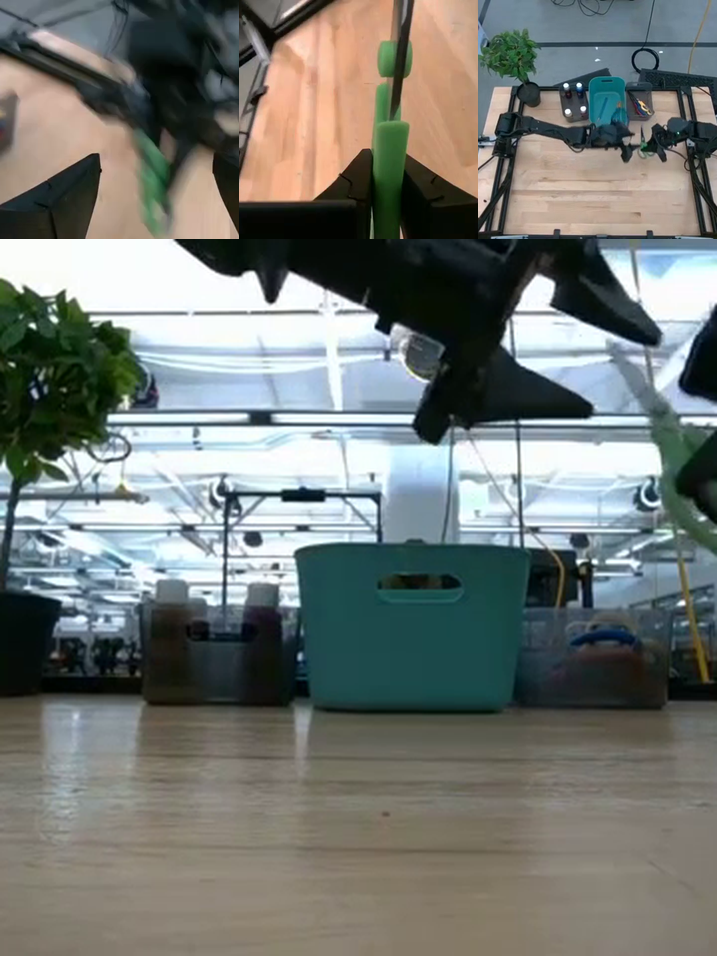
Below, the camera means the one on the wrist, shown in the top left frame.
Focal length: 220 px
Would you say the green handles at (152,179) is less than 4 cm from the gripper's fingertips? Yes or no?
No.
